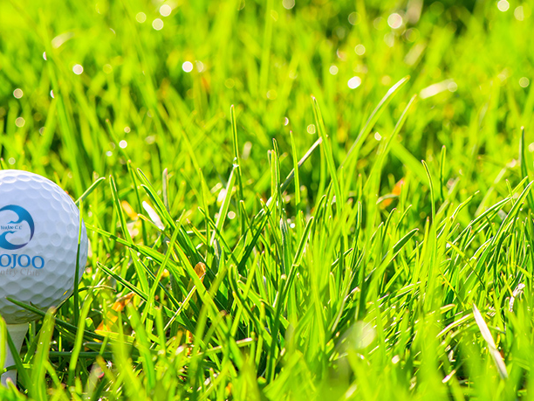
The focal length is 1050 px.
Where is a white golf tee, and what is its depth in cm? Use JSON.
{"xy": [17, 342], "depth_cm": 32.3}
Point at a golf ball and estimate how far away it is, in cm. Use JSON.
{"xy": [10, 244], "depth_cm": 30.4}
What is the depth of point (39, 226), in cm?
30.7
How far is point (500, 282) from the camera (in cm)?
33.0
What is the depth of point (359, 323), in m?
0.295
